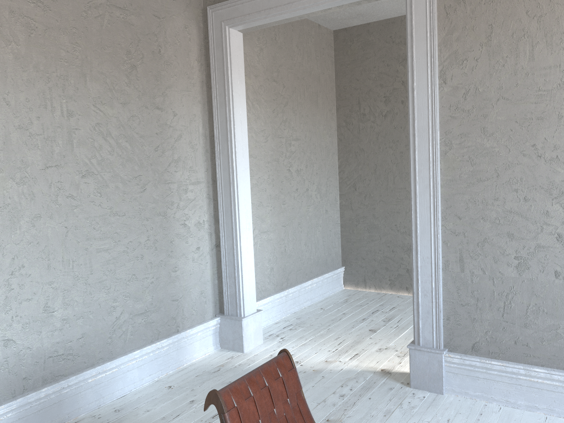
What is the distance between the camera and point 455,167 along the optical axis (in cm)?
318

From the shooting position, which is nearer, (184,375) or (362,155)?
(184,375)

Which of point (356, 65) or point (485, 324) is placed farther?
point (356, 65)

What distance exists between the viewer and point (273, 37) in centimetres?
507

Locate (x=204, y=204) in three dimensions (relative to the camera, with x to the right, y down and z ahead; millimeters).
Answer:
(-858, -64, 4225)

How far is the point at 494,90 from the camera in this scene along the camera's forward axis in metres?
3.01

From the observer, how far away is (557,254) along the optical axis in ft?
9.53

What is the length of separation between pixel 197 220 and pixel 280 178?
1.30 meters

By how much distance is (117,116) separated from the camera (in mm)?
3476

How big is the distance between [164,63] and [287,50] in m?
1.82

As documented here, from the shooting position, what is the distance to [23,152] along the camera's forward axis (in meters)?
2.93

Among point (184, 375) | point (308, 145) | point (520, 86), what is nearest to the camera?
point (520, 86)

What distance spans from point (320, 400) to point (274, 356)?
0.91 m

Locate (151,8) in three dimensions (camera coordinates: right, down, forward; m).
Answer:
(-1.16, -1.55, 3.73)

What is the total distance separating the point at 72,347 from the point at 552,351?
9.98ft

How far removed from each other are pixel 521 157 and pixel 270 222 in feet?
8.88

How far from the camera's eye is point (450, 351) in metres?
3.31

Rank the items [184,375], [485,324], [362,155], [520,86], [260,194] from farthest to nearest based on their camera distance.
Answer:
[362,155] > [260,194] > [184,375] > [485,324] > [520,86]

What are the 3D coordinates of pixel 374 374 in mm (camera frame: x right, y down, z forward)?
(541, 1232, 3682)

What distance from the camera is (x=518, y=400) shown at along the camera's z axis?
309cm

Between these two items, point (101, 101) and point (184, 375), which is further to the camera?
point (184, 375)

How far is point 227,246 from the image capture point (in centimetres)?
426

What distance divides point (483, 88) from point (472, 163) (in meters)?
0.47
